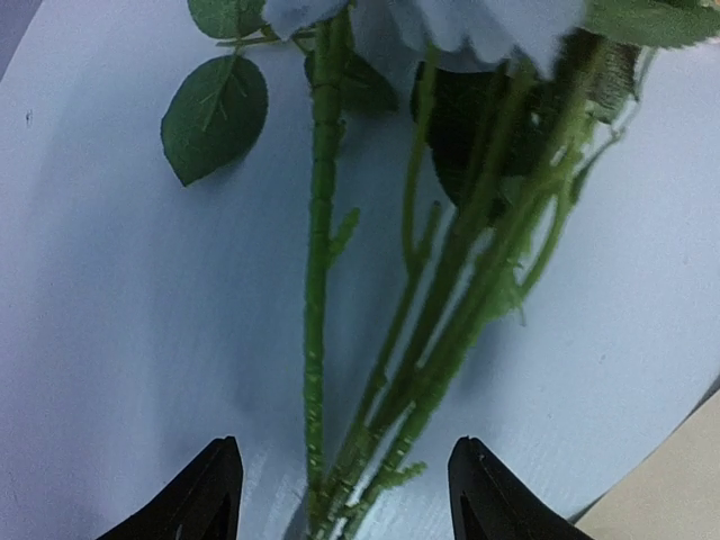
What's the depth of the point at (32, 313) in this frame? The depth is 10.7 cm.
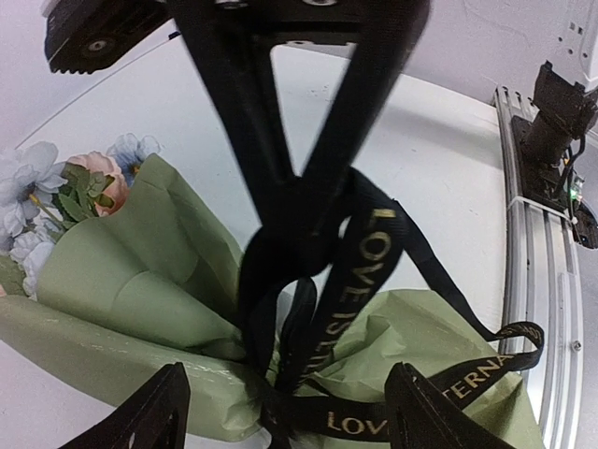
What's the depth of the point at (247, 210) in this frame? The depth is 31.0 cm.
